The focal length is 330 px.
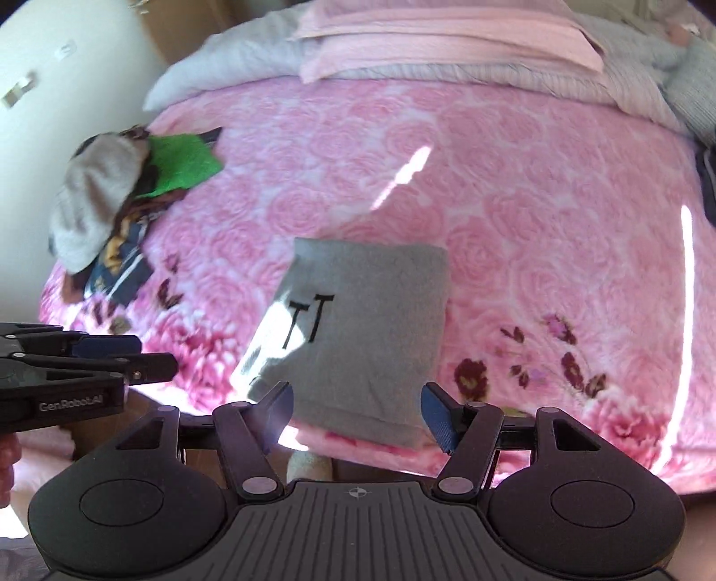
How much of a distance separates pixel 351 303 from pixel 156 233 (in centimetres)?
45.8

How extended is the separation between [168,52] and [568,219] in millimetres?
2104

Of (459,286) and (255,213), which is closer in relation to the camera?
(459,286)

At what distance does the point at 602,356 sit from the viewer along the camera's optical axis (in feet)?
1.120

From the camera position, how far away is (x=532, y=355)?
0.363 meters

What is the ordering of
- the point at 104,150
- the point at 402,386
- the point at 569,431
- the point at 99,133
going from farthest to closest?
the point at 99,133 > the point at 104,150 > the point at 402,386 > the point at 569,431

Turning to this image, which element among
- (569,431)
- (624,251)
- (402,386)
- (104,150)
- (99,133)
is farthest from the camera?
(99,133)

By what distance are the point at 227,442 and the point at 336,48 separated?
34.07 inches

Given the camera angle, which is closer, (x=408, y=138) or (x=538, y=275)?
(x=538, y=275)

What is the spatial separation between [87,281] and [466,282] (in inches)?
27.44

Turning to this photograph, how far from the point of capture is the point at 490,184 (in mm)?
501

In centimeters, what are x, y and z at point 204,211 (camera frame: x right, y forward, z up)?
(-29.2, 58.3, 19.0)

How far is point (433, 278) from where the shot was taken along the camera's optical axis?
1.331 feet

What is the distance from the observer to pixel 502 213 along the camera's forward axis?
0.470m

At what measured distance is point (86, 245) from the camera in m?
0.480

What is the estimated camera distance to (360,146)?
0.592 metres

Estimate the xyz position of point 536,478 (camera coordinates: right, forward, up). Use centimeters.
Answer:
(3.7, 5.5, -3.5)

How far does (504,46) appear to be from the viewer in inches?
20.73

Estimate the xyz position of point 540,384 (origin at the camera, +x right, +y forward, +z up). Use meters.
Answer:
(0.218, 0.345, -0.088)

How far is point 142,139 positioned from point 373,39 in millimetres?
575

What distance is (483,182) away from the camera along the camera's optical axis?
1.656ft

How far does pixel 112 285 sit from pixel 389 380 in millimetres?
545

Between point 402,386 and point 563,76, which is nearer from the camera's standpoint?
point 402,386
